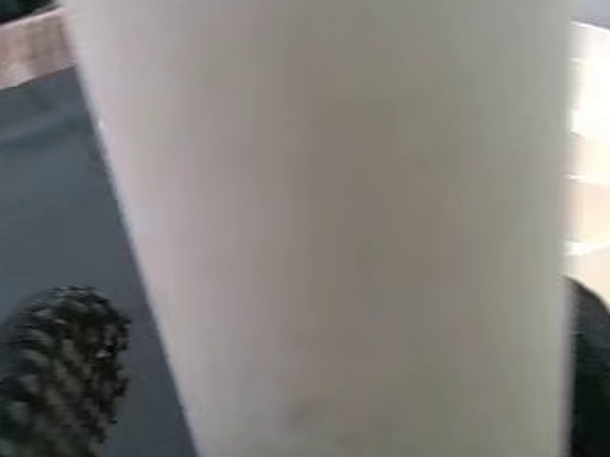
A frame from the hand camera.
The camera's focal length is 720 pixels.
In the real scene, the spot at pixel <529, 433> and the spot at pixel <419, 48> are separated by 3.2 cm, point to point.
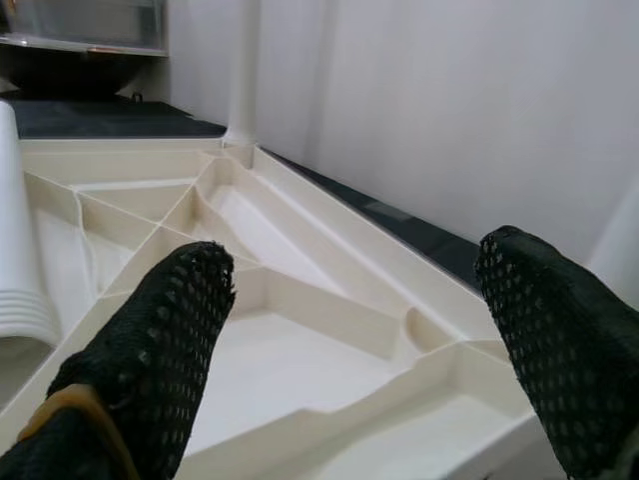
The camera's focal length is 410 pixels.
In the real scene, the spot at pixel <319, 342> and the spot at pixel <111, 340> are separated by 18.8 cm, point to point.
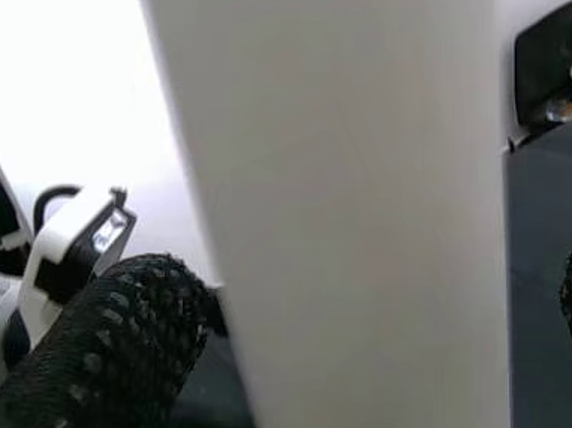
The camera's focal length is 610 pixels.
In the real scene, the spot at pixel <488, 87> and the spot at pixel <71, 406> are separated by 5.7 cm, point to point.
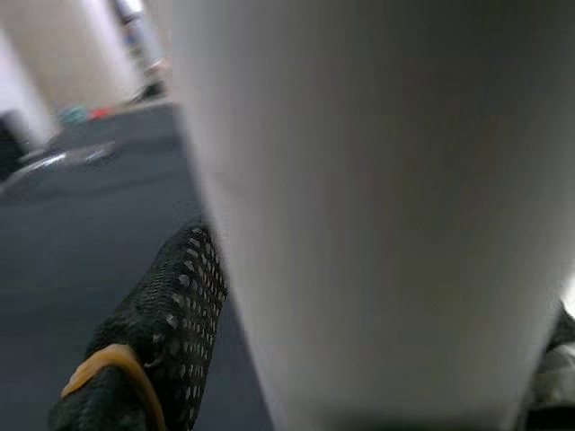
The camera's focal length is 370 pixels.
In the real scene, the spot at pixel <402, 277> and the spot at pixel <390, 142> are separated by 2.5 cm, point to point.
